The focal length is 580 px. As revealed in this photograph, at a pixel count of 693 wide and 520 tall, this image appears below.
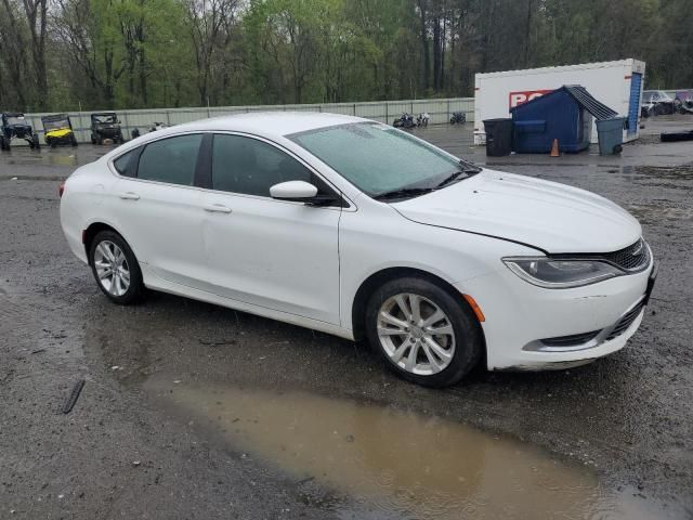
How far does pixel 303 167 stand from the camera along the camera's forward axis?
12.7ft

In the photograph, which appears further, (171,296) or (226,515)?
(171,296)

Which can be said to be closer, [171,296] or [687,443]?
[687,443]

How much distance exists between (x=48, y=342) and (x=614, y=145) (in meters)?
15.9

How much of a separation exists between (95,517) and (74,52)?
57.8 metres

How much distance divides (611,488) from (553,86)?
60.2ft

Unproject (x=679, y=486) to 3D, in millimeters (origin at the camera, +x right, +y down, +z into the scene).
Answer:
(1522, 1037, 2631)

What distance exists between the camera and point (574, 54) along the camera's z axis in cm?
6519

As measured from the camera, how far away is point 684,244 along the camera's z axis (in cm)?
637

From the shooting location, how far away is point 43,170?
18188mm

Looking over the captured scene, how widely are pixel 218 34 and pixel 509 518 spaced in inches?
2228

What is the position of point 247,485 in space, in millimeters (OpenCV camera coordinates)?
(-484, 1103, 2811)

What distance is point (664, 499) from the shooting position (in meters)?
2.57

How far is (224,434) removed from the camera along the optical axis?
10.7 feet

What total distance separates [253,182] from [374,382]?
1.64m

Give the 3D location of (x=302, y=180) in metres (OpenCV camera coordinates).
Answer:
(-0.29, -0.53, 3.87)

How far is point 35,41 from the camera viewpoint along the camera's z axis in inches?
1860

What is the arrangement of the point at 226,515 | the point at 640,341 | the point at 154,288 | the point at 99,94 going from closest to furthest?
the point at 226,515 < the point at 640,341 < the point at 154,288 < the point at 99,94

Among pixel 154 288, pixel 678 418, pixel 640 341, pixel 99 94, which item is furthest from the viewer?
pixel 99 94

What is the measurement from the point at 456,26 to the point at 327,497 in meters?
68.6

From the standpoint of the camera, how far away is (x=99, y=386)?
384cm

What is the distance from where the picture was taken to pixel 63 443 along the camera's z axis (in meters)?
3.21

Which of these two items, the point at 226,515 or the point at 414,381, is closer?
the point at 226,515
